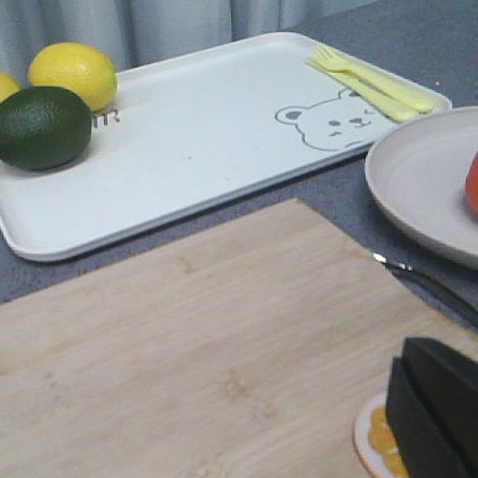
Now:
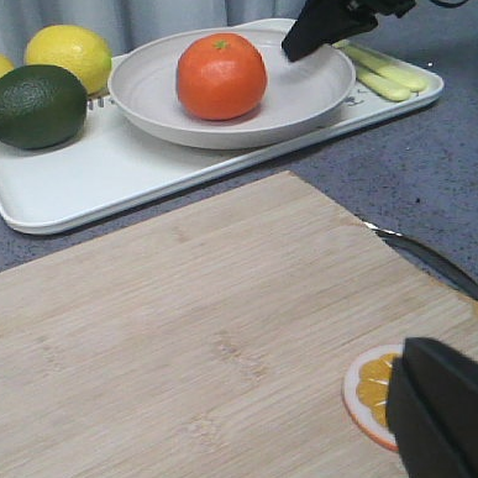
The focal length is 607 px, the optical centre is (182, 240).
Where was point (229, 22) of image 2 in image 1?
[234, 33]
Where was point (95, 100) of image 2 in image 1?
[99, 118]
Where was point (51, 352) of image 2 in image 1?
[58, 390]
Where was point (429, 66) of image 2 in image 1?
[436, 85]
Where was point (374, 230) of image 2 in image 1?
[384, 263]
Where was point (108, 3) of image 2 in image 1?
[113, 19]
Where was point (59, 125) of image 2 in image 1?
[64, 146]
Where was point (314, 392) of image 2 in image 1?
[324, 436]
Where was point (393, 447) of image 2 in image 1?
out of view
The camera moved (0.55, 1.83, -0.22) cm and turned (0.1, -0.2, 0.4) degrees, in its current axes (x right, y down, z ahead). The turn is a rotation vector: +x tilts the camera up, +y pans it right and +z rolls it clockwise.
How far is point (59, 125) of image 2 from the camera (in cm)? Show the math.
Same point in image 1: (64, 146)
Lens distortion: small
Without the rotation = (64, 146) rotated by (-0.1, 0.2, -0.4) degrees = (66, 148)
Shift in y = 148 - 125 = 23 px
Pixels from centre = 148 - 240 = -92 px
Depth = (focal length · move down - pixels from centre · move ahead) / shift = (607 · 1.83 - (-92) · (-0.22)) / 23 = (1110.81 - 20.24) / 23 = 1090.57 / 23 = 47.4 cm
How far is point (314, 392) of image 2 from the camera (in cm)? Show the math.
Same point in image 1: (324, 436)
Lens distortion: small
Without the rotation = (324, 436) rotated by (-0.1, 0.2, -0.4) degrees = (328, 436)
Shift in y = 436 - 392 = 44 px
Pixels from centre = 436 - 240 = 196 px
Depth = (focal length · move down - pixels from centre · move ahead) / shift = (607 · 1.83 - 196 · (-0.22)) / 44 = (1110.81 - (-43.12)) / 44 = 1153.93 / 44 = 26.2 cm
